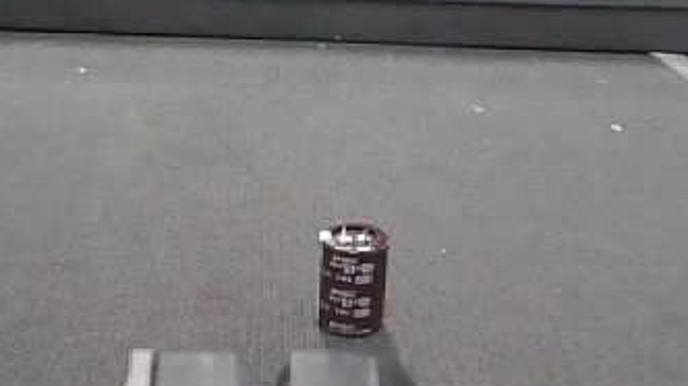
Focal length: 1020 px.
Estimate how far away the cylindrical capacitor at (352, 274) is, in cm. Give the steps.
True span ≈ 4.9 cm
Endpoints: (351, 335), (354, 223)
Span in the image = √((354 - 351)² + (335 - 223)²) = 112 px
Distance = focal length × true span / span in the image = 1020 × 4.9 / 112 = 44.6 cm
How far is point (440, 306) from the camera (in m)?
0.476
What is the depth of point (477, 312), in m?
0.473
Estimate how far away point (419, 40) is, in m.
0.891
